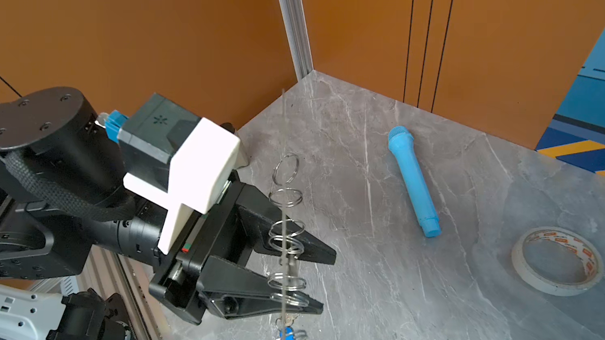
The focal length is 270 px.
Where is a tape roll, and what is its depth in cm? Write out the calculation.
Position in the image: (572, 241)
Edge pixels: (543, 291), (572, 232)
Size in the image = √((572 − 543)² + (291 − 232)²) = 66 px
True size ≈ 9.8 cm
Distance = focal length × true size ÷ size in the image = 270 × 9.8 ÷ 66 = 40.1 cm
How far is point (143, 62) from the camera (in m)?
0.60
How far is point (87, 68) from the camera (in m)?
0.55
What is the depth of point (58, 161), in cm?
16.2
